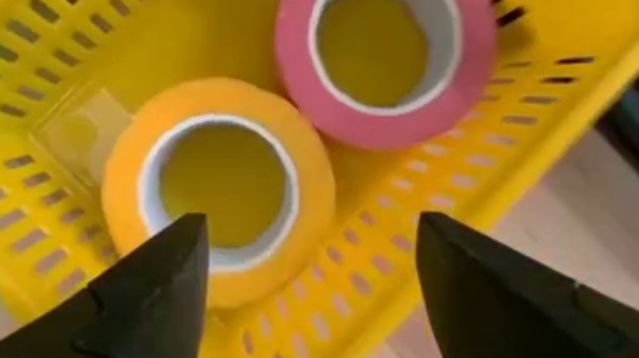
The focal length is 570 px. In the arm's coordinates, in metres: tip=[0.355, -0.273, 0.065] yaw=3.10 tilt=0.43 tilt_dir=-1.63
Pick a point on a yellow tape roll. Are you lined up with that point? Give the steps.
Yellow tape roll: at (218, 186)
Where the gripper would land: (308, 221)
Offset right in the image ~ -0.025 m
Offset up in the image ~ 0.009 m
Image right, in the arm's axes = (cos(yaw), sin(yaw)) = (cos(3.10), sin(3.10)) = (-0.999, 0.042)
Image up, in the arm's axes = (-sin(yaw), cos(yaw)) = (-0.042, -0.999)
Move = offset right * image right + offset up * image up = -0.025 * (-0.999, 0.042) + 0.009 * (-0.042, -0.999) = (0.025, -0.010) m
Goal = tip + move = (0.355, -0.273) + (0.025, -0.010) = (0.380, -0.283) m
Length of the move = sqrt(0.025**2 + (-0.010)**2) = 0.027 m
Lined up (within 0.02 m)? 0.027 >= 0.02, so no
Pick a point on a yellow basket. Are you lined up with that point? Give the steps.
Yellow basket: at (11, 85)
Where the gripper would land: (308, 221)
Offset right in the image ~ -0.077 m
Offset up in the image ~ 0.036 m
Image right, in the arm's axes = (cos(yaw), sin(yaw)) = (cos(3.10), sin(3.10)) = (-0.999, 0.042)
Image up, in the arm's axes = (-sin(yaw), cos(yaw)) = (-0.042, -0.999)
Move = offset right * image right + offset up * image up = -0.077 * (-0.999, 0.042) + 0.036 * (-0.042, -0.999) = (0.075, -0.039) m
Goal = tip + move = (0.355, -0.273) + (0.075, -0.039) = (0.430, -0.312) m
Length of the move = sqrt(0.075**2 + (-0.039)**2) = 0.085 m
Lined up (within 0.02 m)? 0.085 >= 0.02, so no
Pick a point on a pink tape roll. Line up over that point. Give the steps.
Pink tape roll: at (385, 30)
Where the gripper would land: (308, 221)
Offset right in the image ~ 0.026 m
Offset up in the image ~ 0.057 m
Image right, in the arm's axes = (cos(yaw), sin(yaw)) = (cos(3.10), sin(3.10)) = (-0.999, 0.042)
Image up, in the arm's axes = (-sin(yaw), cos(yaw)) = (-0.042, -0.999)
Move = offset right * image right + offset up * image up = 0.026 * (-0.999, 0.042) + 0.057 * (-0.042, -0.999) = (-0.028, -0.056) m
Goal = tip + move = (0.355, -0.273) + (-0.028, -0.056) = (0.327, -0.329) m
Length of the move = sqrt((-0.028)**2 + (-0.056)**2) = 0.063 m
Already lined up (within 0.02 m)? 0.063 >= 0.02, so no
